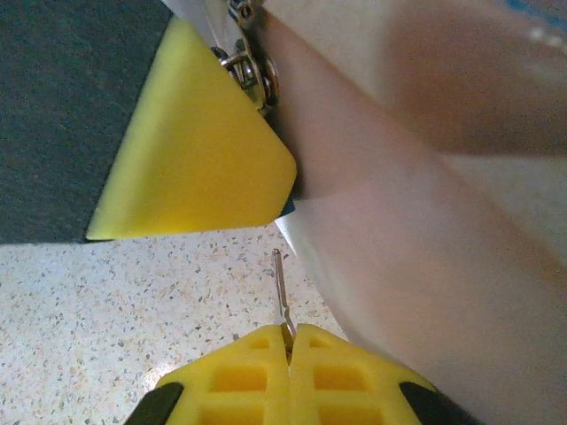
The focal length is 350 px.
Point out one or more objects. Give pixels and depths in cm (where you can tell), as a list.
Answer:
- key (280,290)
- speckled table (106,310): 20.7 cm
- padlock (252,71): 7.8 cm

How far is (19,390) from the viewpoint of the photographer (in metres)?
0.202

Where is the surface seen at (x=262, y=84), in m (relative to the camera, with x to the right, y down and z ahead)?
(-0.005, -0.030, 0.078)

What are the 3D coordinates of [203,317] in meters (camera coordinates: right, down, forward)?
(-0.044, 0.054, 0.186)

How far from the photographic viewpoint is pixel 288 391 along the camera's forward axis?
0.203ft

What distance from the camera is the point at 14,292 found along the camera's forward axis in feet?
0.781

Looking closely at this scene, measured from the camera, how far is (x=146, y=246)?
0.220 metres

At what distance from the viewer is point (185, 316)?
18.9 centimetres

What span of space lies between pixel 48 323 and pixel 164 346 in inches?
3.57

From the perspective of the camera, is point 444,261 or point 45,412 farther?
point 45,412

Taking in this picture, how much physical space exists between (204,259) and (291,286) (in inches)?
2.22

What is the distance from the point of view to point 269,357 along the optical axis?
0.073 metres

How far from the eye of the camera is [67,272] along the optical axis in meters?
0.231

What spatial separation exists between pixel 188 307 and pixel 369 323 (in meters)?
0.135

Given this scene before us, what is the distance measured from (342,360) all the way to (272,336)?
1.9 cm

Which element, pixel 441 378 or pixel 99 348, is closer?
pixel 441 378

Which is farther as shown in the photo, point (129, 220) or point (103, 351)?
point (103, 351)

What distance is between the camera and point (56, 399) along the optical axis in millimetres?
191
